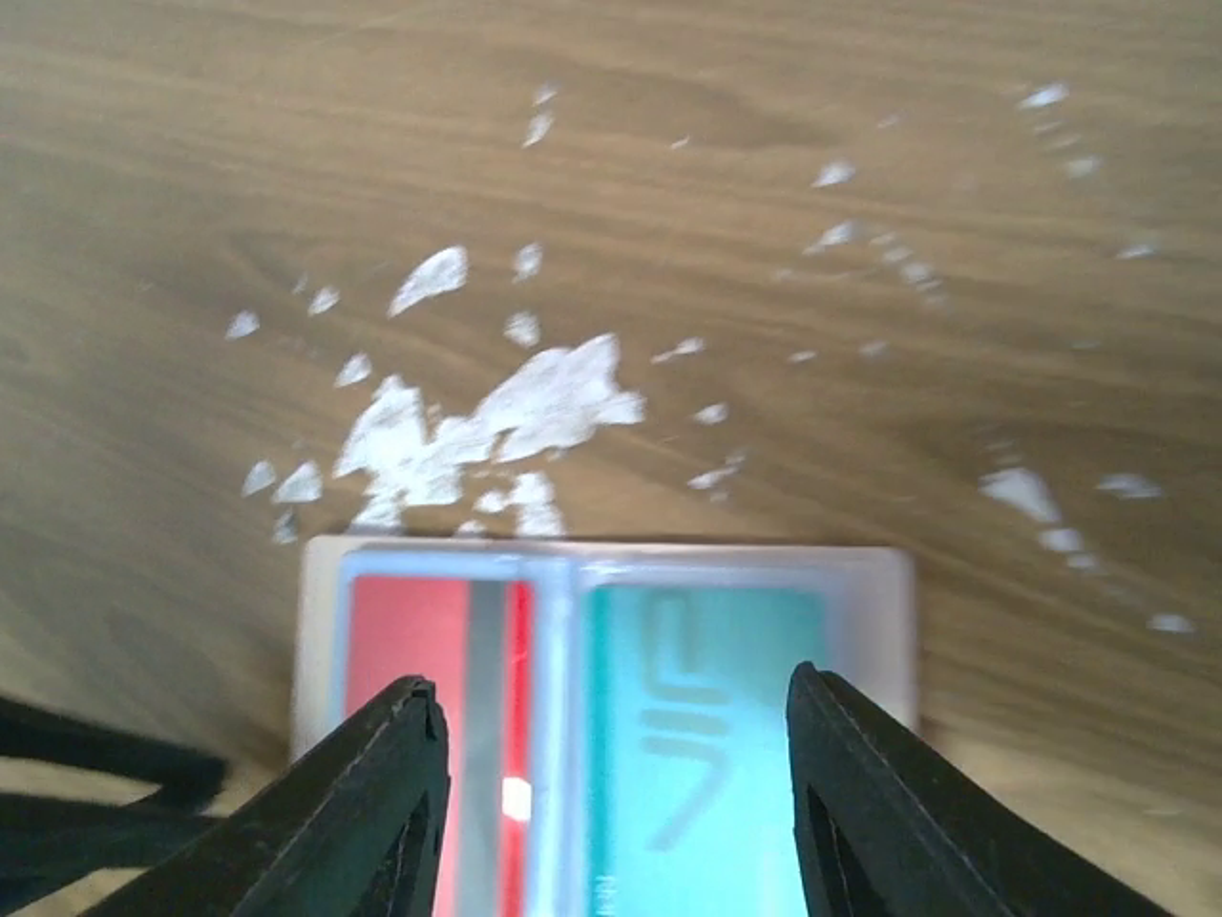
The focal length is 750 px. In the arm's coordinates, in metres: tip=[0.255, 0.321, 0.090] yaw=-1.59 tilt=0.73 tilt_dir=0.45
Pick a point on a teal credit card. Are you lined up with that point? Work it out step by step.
Teal credit card: at (690, 669)
Where the gripper would land if lowered straight down: (739, 670)
Offset right in the picture ≈ -0.010 m
Offset up in the picture ≈ 0.000 m
Picture right, in the arm's axes = (cos(yaw), sin(yaw)) = (cos(-1.59), sin(-1.59)) = (-0.019, -1.000)
Picture up, in the arm's axes = (-sin(yaw), cos(yaw)) = (1.000, -0.019)
Move = offset right × picture right + offset up × picture up = -0.010 × (-0.019, -1.000) + 0.000 × (1.000, -0.019) = (0.000, 0.010) m
Target = tip + move = (0.255, 0.321) + (0.000, 0.010) = (0.255, 0.331) m
Distance to move = √(0.000² + 0.010²) = 0.010 m
Lined up (within 0.02 m)? 0.010 < 0.02, so yes
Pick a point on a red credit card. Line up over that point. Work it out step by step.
Red credit card: at (451, 631)
Where the gripper would land if lowered straight down: (739, 670)
Offset right in the picture ≈ -0.072 m
Offset up in the picture ≈ 0.007 m
Picture right, in the arm's axes = (cos(yaw), sin(yaw)) = (cos(-1.59), sin(-1.59)) = (-0.019, -1.000)
Picture up, in the arm's axes = (-sin(yaw), cos(yaw)) = (1.000, -0.019)
Move = offset right × picture right + offset up × picture up = -0.072 × (-0.019, -1.000) + 0.007 × (1.000, -0.019) = (0.008, 0.072) m
Target = tip + move = (0.255, 0.321) + (0.008, 0.072) = (0.263, 0.393) m
Distance to move = √(0.008² + 0.072²) = 0.072 m
Lined up already (within 0.02 m)? 0.072 ≥ 0.02, so no
